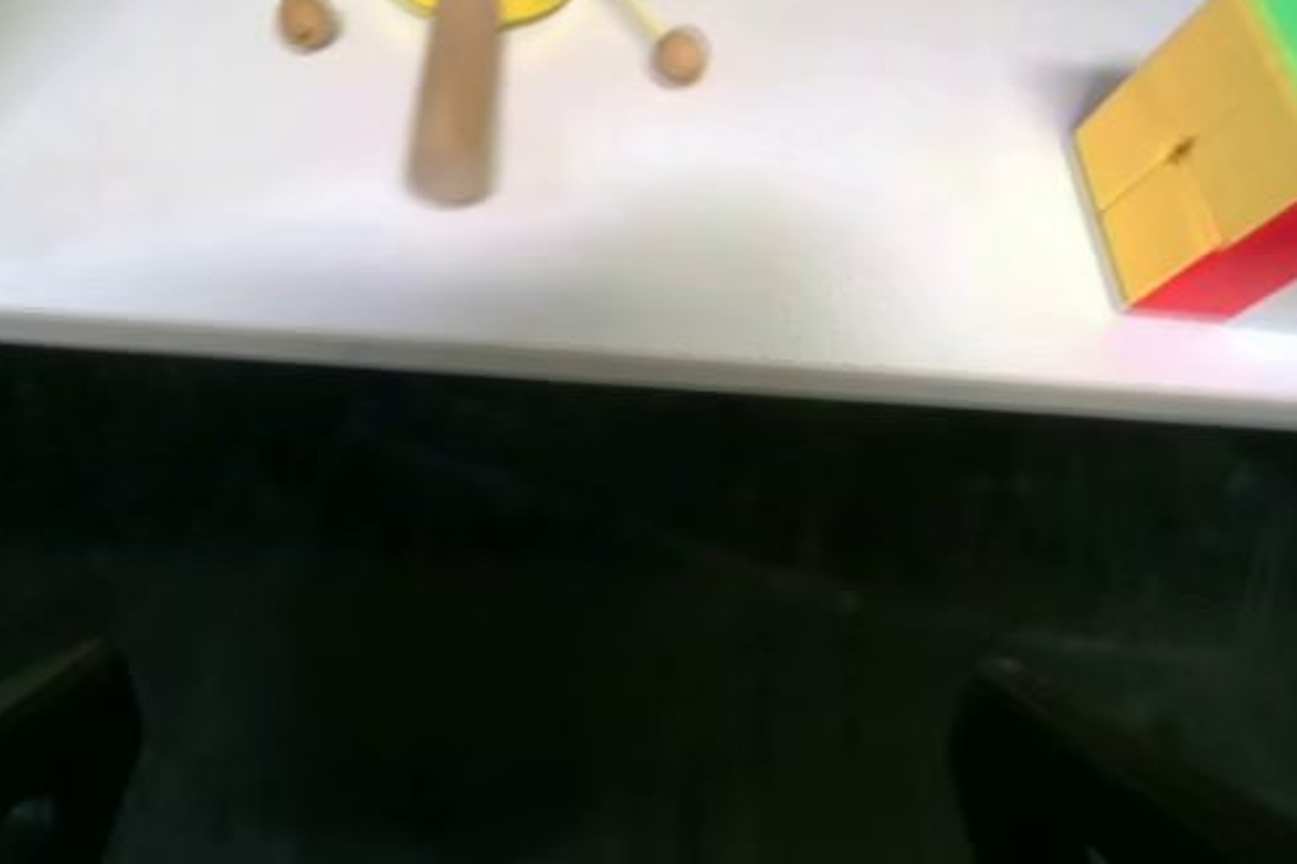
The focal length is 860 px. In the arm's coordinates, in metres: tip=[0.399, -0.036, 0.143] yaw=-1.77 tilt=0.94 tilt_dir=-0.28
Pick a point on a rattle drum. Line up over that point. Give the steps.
Rattle drum: at (458, 24)
Spot straight below the gripper: (485, 740)
Error right in the picture ≈ -0.019 m
Error up in the picture ≈ 0.138 m
Picture right, in the arm's axes = (cos(yaw), sin(yaw)) = (cos(-1.77), sin(-1.77)) = (-0.198, -0.980)
Picture up, in the arm's axes = (-sin(yaw), cos(yaw)) = (0.980, -0.198)
Move = error right × picture right + error up × picture up = -0.019 × (-0.198, -0.980) + 0.138 × (0.980, -0.198) = (0.139, -0.009) m
New position = tip + move = (0.399, -0.036) + (0.139, -0.009) = (0.538, -0.045) m
Length of the move = √(0.139² + (-0.009)²) = 0.139 m
Lined up before the move (within 0.02 m)? 0.139 ≥ 0.02, so no
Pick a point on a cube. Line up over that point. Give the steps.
Cube: at (1245, 143)
Spot straight below the gripper: (485, 740)
Error right in the picture ≈ 0.126 m
Error up in the picture ≈ 0.097 m
Picture right, in the arm's axes = (cos(yaw), sin(yaw)) = (cos(-1.77), sin(-1.77)) = (-0.198, -0.980)
Picture up, in the arm's axes = (-sin(yaw), cos(yaw)) = (0.980, -0.198)
Move = error right × picture right + error up × picture up = 0.126 × (-0.198, -0.980) + 0.097 × (0.980, -0.198) = (0.070, -0.143) m
New position = tip + move = (0.399, -0.036) + (0.070, -0.143) = (0.469, -0.179) m
Length of the move = √(0.070² + (-0.143)²) = 0.159 m
Lined up before the move (within 0.02 m)? 0.159 ≥ 0.02, so no
